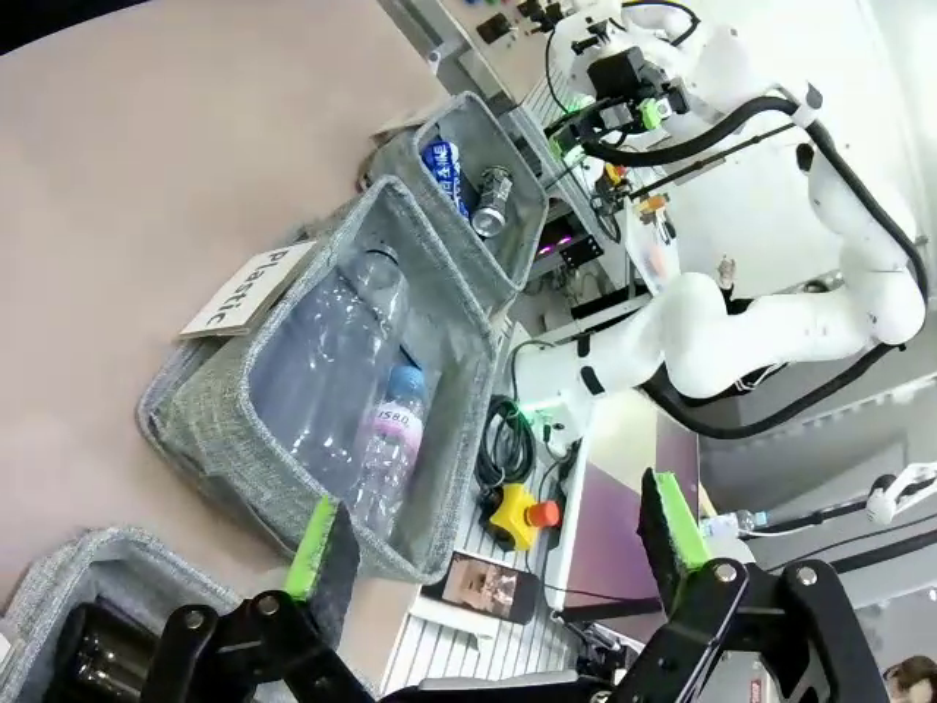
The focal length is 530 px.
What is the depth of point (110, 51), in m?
0.340
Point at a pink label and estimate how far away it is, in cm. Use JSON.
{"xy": [396, 421], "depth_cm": 43.1}
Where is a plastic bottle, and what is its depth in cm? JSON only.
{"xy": [375, 498], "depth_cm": 38.9}
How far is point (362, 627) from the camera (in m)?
0.401
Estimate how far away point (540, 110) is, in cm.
176.3
